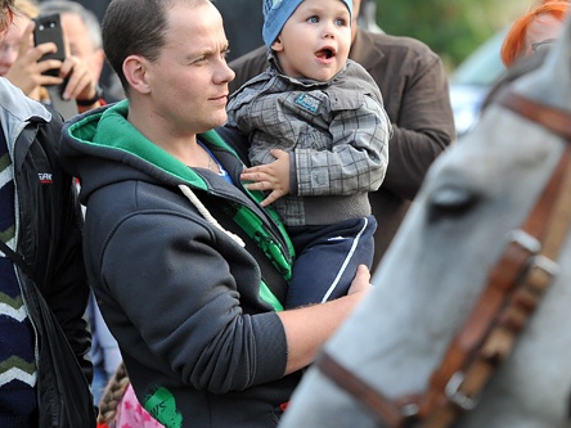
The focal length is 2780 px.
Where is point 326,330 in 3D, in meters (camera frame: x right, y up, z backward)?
(0.10, -0.28, -6.59)

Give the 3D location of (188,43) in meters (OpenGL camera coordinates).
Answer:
(-0.24, 0.42, -6.88)

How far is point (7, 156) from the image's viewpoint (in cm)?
735

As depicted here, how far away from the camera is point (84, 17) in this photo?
10.8 m

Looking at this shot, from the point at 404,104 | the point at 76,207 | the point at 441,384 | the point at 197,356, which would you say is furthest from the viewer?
the point at 404,104

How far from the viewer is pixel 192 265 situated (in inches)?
252

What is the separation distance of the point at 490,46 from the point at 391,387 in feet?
77.6

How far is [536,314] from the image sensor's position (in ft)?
14.0

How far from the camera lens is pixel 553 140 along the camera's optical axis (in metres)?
4.29

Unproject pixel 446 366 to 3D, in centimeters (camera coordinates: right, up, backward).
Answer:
(25, -24, -433)

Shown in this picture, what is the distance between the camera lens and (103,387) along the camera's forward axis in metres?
9.72

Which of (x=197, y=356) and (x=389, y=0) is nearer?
(x=197, y=356)

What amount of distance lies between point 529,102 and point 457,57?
144 ft

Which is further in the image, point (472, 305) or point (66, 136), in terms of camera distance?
point (66, 136)

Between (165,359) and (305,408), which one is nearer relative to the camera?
(305,408)

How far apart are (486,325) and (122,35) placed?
2858 millimetres

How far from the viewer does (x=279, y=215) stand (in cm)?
721

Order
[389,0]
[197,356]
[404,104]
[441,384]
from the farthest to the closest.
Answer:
[389,0] > [404,104] > [197,356] > [441,384]

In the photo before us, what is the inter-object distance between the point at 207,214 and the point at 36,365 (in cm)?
85

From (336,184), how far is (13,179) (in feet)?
2.85

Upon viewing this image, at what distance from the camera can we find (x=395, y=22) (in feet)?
152

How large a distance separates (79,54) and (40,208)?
2920mm

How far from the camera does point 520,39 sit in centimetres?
746
